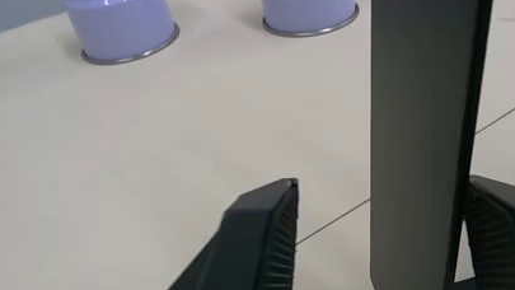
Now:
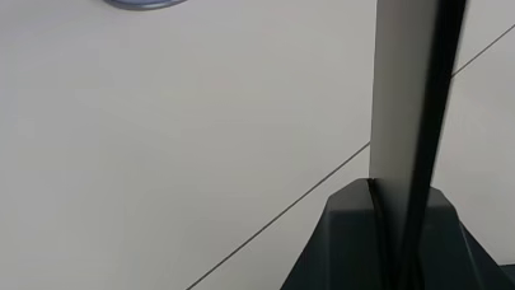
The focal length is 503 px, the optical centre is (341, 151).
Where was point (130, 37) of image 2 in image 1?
[288, 53]
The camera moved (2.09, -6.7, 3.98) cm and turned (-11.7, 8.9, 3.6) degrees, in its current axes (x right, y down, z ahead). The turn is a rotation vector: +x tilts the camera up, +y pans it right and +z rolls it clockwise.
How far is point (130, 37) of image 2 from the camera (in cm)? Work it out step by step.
Match in image 1: (288, 53)
Lens distortion: small
Corrected for the turn = (288, 53) rotated by (11.7, -8.9, -3.6) degrees = (190, -58)
Shift in y = -58 - 37 = -95 px
Pixels from centre = -58 - 151 = -209 px
Depth = (focal length * move down - pixels from centre * move ahead) / shift = (503 * (-6.7) - (-209) * 3.98) / (-95) = (-3370.1 - (-831.82)) / (-95) = -2538.28 / (-95) = 26.7 cm
